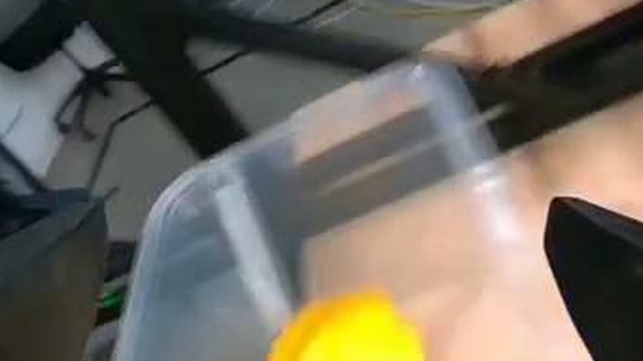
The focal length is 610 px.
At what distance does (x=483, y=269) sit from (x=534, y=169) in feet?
0.279

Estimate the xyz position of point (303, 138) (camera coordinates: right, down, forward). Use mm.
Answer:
(-10, -23, 337)

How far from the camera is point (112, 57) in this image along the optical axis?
0.379 metres

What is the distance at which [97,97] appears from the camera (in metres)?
3.328

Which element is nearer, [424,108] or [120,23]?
[424,108]

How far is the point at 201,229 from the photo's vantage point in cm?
35.0

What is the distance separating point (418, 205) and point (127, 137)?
2.498 metres

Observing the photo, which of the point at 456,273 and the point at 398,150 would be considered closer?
the point at 398,150

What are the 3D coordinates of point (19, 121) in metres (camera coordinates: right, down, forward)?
(-1.521, -0.293, 2.976)

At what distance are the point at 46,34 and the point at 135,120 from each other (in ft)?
2.691

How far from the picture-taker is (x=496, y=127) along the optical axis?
0.463 m

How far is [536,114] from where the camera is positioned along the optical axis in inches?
17.91

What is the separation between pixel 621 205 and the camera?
389mm

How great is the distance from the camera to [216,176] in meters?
0.355

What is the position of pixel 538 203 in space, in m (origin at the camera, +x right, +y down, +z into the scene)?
(0.143, 0.014, 0.421)

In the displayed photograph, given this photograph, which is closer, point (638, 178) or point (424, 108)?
point (424, 108)

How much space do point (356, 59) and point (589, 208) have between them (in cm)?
31.7

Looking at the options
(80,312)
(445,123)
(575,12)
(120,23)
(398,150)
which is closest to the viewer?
(80,312)

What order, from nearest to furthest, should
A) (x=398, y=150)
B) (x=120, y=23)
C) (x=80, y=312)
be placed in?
1. (x=80, y=312)
2. (x=398, y=150)
3. (x=120, y=23)

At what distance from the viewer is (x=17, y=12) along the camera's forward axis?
10.002ft

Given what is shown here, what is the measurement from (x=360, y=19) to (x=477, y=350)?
1.981 m

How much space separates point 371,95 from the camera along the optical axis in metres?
0.325

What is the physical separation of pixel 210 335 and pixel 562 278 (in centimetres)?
24.4
